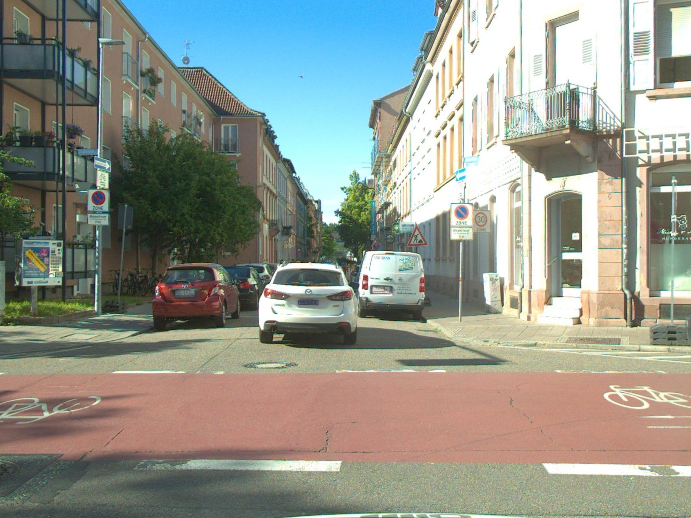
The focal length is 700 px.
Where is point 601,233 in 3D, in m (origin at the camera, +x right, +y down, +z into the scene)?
(5.83, -0.56, 15.65)

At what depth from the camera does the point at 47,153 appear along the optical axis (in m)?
20.7

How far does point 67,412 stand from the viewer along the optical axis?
705cm

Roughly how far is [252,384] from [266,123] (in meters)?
51.0

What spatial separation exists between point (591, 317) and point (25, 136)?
1633cm

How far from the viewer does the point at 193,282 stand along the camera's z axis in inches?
655

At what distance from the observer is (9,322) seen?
1619 cm

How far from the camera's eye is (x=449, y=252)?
1230 inches

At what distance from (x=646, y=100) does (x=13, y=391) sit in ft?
44.8

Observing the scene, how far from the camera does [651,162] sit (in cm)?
1532

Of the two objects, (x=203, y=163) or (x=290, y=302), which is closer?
(x=290, y=302)

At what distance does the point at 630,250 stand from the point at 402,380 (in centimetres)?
929

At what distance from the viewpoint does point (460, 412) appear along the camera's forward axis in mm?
6696

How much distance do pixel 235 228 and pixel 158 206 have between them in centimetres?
400

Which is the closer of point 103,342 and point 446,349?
point 446,349

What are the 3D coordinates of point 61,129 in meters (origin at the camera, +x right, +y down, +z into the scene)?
(-10.33, -4.52, 25.97)

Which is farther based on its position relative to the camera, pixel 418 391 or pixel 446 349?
pixel 446 349

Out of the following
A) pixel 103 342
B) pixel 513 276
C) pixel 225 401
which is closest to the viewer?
pixel 225 401

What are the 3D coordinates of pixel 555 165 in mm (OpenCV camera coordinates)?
(5115, -2160, 16747)

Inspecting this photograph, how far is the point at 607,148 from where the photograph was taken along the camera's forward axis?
51.1ft

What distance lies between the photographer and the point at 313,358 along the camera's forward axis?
10905mm

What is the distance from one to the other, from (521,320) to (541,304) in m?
0.62

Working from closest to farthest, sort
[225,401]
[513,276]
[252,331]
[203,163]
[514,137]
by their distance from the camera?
[225,401] → [252,331] → [514,137] → [513,276] → [203,163]
